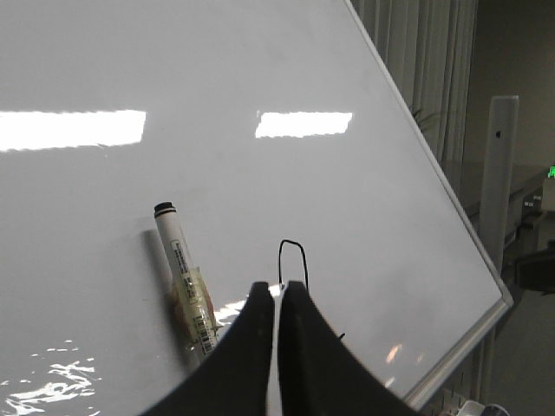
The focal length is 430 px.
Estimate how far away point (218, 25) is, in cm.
46.3
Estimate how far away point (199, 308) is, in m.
0.28
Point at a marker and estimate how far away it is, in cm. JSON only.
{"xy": [187, 281], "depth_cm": 28.0}
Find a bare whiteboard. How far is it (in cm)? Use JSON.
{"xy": [257, 114], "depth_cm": 44.3}
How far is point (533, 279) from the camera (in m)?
0.35
